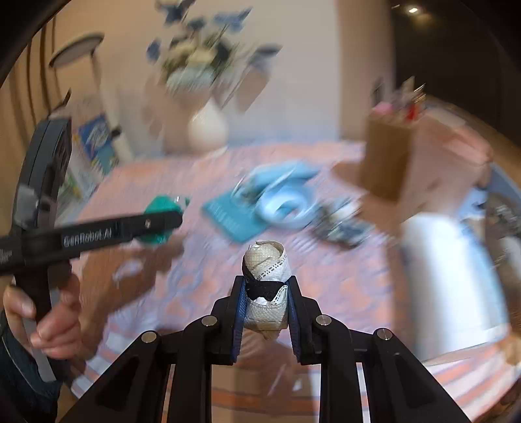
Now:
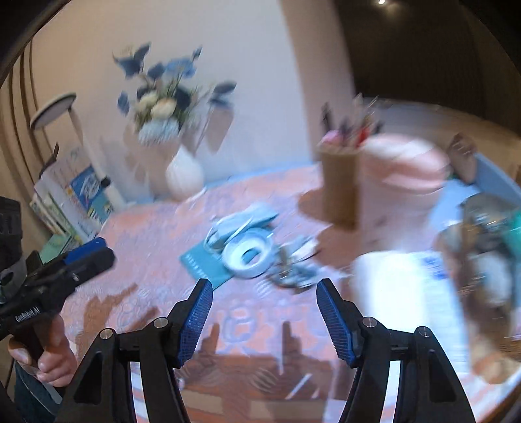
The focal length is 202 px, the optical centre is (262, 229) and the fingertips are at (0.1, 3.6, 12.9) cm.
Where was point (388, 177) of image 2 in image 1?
[449, 143]
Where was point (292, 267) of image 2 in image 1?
[338, 223]
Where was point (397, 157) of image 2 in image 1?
[454, 127]
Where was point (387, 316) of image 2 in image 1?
[442, 276]
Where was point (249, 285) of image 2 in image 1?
[287, 240]
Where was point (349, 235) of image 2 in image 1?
[388, 203]
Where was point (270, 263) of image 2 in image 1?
[312, 218]
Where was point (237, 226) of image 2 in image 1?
[276, 176]
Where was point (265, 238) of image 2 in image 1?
[305, 193]
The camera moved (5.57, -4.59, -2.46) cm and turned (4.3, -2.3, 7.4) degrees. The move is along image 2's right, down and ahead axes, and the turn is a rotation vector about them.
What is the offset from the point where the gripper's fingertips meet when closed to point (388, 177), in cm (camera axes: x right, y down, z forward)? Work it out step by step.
Same point in image 1: (449, 143)
Lens distortion: too large to triangulate
Depth by eye ≈ 12.4 cm
Right of the camera ≈ 9.3 cm
Down from the camera ≈ -3.9 cm
From the fingertips = (right, down, depth) - fingertips = (9.3, -3.9, 12.4) - (0.1, 3.6, 12.9) = (9.2, -7.5, -0.5) cm
Would closing now pinch that exact spot? no
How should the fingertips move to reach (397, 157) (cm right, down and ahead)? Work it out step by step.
Same point in image 1: (454, 127)
Lens distortion: too large to triangulate
Depth by eye ≈ 11.4 cm
Right of the camera ≈ 9.6 cm
Down from the camera ≈ -5.2 cm
From the fingertips = (right, down, depth) - fingertips = (9.6, -5.2, 11.4) - (0.1, 3.6, 12.9) = (9.5, -8.8, -1.5) cm
Would closing now pinch that exact spot? no
